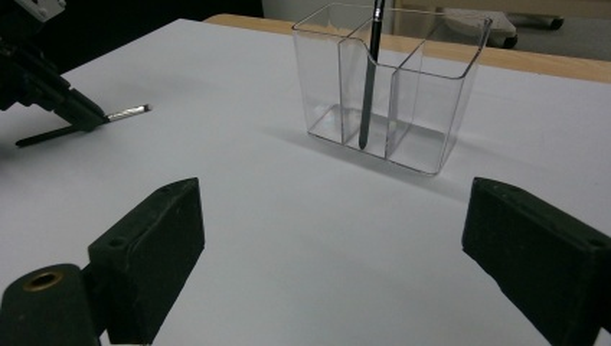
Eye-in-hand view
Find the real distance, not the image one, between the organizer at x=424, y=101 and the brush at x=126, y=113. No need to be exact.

approx 13in

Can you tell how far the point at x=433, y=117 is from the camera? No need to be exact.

The camera is 8in from the point at x=433, y=117.

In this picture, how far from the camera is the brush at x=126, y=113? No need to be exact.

I'd say 15in.

